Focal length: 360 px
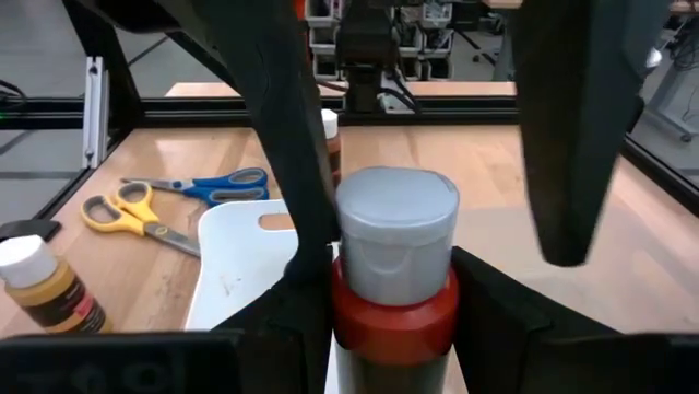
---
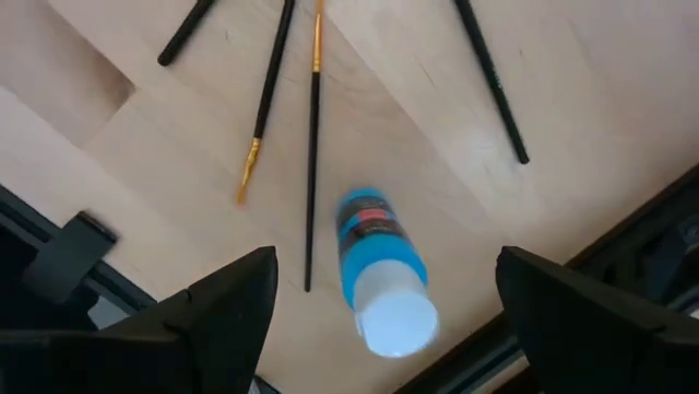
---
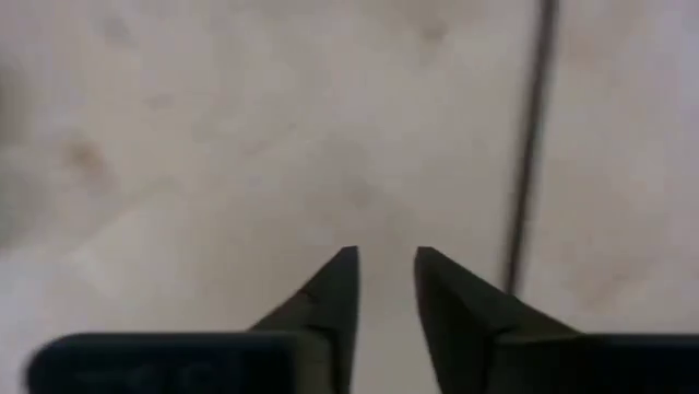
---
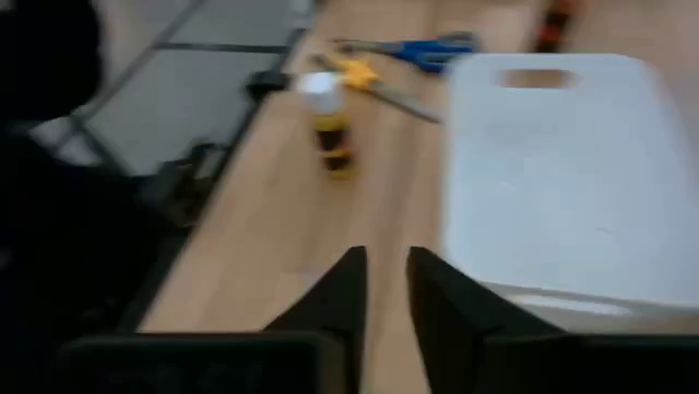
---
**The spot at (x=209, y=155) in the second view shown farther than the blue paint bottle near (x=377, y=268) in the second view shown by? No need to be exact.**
0.06 metres

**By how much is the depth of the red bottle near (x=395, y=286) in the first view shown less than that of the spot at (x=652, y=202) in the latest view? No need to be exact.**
0.16 metres

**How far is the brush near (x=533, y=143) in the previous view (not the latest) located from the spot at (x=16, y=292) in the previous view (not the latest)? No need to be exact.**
0.20 metres

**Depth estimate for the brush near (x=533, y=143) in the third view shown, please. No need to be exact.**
0.14 metres

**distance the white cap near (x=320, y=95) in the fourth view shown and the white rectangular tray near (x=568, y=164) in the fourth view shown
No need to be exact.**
0.22 metres

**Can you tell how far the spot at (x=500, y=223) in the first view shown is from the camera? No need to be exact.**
0.38 metres

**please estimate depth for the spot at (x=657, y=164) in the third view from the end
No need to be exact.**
0.22 metres

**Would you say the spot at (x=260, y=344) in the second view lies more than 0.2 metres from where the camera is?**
no

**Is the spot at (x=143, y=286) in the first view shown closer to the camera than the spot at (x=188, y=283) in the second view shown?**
no

